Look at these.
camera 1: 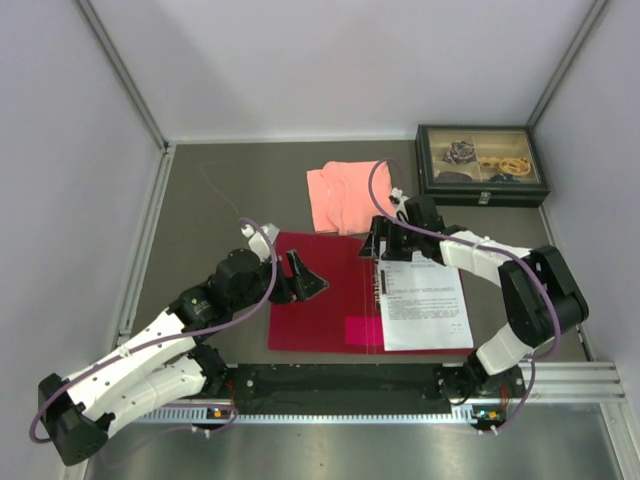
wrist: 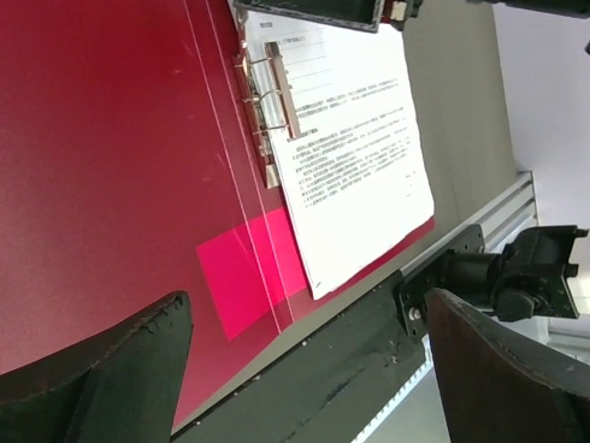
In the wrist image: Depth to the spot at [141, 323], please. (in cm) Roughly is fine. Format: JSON {"value_cm": 11}
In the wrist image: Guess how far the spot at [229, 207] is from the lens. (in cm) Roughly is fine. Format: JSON {"value_cm": 34}
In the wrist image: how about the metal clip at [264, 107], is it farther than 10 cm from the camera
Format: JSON {"value": true}
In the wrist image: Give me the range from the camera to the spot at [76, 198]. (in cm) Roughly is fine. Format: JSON {"value_cm": 26}
